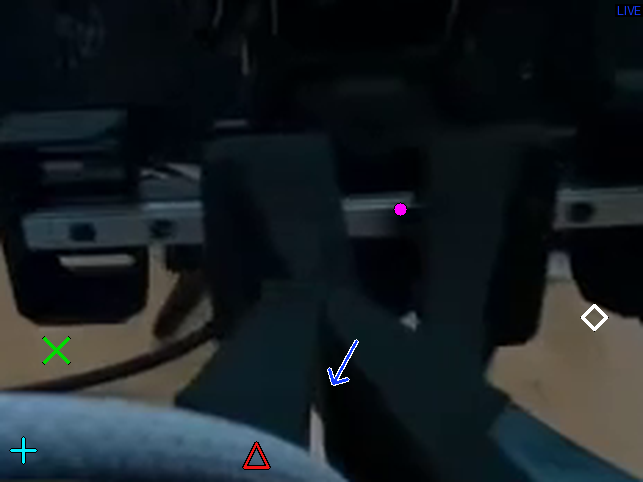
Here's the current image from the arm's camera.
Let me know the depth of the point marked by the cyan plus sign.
2.1 inches or so.
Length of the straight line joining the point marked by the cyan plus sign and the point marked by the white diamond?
Best guess: 23.7 inches.
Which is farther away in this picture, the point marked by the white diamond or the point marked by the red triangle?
The point marked by the white diamond, it's more distant.
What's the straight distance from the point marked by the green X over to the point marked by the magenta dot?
About 14.5 inches.
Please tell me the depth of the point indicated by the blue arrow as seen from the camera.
Estimated at 3.6 inches.
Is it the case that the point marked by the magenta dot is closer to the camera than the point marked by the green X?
Yes.
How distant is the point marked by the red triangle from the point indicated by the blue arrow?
I'd say 1.1 inches.
